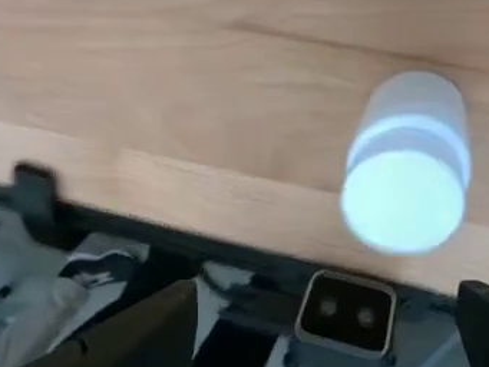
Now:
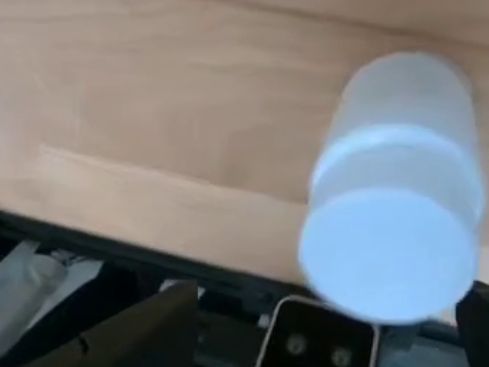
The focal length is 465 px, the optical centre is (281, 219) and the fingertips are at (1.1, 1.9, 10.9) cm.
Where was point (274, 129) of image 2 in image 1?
[314, 133]
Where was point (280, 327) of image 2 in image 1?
[314, 293]
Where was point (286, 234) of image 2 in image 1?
[322, 219]
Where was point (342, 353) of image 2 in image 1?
[366, 313]
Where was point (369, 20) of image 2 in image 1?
[386, 49]
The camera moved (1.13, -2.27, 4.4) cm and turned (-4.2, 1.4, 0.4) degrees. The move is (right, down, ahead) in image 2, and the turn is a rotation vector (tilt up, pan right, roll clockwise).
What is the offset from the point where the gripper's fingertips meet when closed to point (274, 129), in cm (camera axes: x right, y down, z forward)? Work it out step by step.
Match in image 1: (314, 133)
Lens distortion: small
Corrected for the turn = (314, 133) rotated by (4.2, -1.4, -0.4) degrees = (302, 97)
Shift in y = 97 - 129 = -32 px
Pixels from centre = 97 - 219 = -122 px
Depth = (focal length * move down - pixels from centre * move ahead) / shift = (465 * (-2.27) - (-122) * 4.4) / (-32) = (-1055.55 - (-536.8)) / (-32) = -518.75 / (-32) = 16.2 cm
Right of the camera = (x - centre x) * depth / focal length = (274 - 281) * 16.2 / 465 = -0.2 cm
Down from the camera = (y - centre y) * depth / focal length = (129 - 219) * 16.2 / 465 = -3.1 cm
From the fingertips = (right, down, depth) - fingertips = (-0.2, -3.1, 16.2) - (1.1, 1.9, 10.9) = (-1.3, -5.0, 5.3) cm
Would closing now pinch that exact spot? no
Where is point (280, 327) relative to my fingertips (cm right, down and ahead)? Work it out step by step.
Match in image 1: (314, 293)
Lens distortion: small
Corrected for the turn = (314, 293) rotated by (4.2, -1.4, -0.4) degrees = (303, 258)
Shift in y = 258 - 327 = -69 px
Pixels from centre = 258 - 219 = 39 px
Depth = (focal length * move down - pixels from centre * move ahead) / shift = (465 * (-2.27) - 39 * 4.4) / (-69) = (-1055.55 - 171.6) / (-69) = -1227.15 / (-69) = 17.8 cm
Right of the camera = (x - centre x) * depth / focal length = (280 - 281) * 17.8 / 465 = 0.0 cm
Down from the camera = (y - centre y) * depth / focal length = (327 - 219) * 17.8 / 465 = 4.1 cm
From the fingertips = (right, down, depth) - fingertips = (0.0, 4.1, 17.8) - (1.1, 1.9, 10.9) = (-1.1, 2.2, 6.9) cm
Would closing now pinch that exact spot? no
